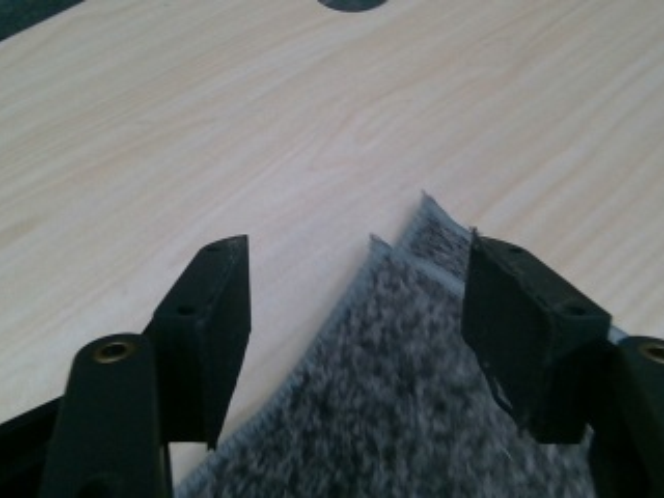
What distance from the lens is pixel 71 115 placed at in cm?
21.8

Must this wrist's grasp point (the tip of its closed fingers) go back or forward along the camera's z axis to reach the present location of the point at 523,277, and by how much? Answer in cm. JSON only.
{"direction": "back", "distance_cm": 2.9}

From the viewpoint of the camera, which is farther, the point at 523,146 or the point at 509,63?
the point at 509,63

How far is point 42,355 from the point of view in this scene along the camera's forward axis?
0.17 meters

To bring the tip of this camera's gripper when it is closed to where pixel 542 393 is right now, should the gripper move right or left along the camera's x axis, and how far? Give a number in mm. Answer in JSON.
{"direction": "right", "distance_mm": 28}

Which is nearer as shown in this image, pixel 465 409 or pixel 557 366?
pixel 557 366

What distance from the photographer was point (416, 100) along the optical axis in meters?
0.22

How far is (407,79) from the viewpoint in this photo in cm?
22.9

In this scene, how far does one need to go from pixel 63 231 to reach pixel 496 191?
0.19 meters

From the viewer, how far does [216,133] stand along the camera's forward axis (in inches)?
8.44

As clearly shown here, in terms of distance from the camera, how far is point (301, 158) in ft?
0.69

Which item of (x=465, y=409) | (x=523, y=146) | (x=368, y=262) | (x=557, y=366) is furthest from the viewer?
(x=523, y=146)

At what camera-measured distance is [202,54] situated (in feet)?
0.77

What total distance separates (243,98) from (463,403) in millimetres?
171

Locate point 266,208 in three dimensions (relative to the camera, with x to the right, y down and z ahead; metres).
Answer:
(-0.029, -0.018, 0.198)

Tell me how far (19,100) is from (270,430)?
0.20 metres

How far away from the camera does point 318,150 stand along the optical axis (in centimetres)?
21.1

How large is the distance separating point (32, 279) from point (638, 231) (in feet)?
0.84

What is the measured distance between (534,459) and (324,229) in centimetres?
11.6

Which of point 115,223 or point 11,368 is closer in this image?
point 11,368

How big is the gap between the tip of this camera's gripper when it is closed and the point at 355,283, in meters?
0.07

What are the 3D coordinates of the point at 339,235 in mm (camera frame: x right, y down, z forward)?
(3, -6, 193)

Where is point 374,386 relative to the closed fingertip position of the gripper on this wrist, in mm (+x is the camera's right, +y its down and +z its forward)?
(9, 44, 53)

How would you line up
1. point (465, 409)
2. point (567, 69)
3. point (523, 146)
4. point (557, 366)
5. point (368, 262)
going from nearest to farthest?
point (557, 366), point (465, 409), point (368, 262), point (523, 146), point (567, 69)

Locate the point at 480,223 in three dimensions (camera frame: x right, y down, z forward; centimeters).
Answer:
(6.4, -1.1, 19.6)

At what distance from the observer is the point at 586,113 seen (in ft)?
0.73

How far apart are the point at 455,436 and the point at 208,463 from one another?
0.287ft
